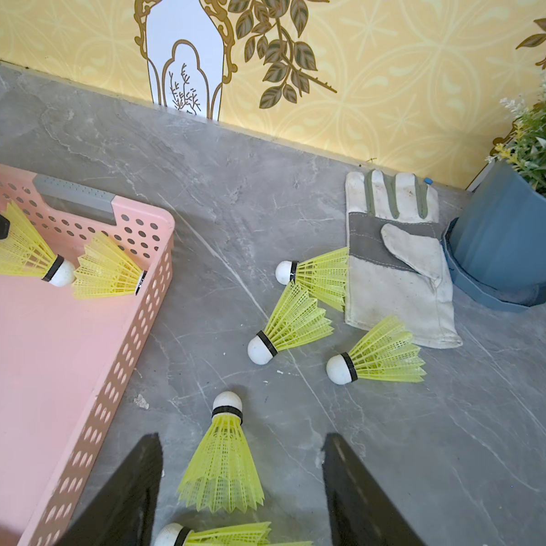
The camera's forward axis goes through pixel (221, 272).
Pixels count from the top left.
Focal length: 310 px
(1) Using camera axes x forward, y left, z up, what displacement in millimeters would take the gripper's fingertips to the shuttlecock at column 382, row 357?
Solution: (189, -135, -20)
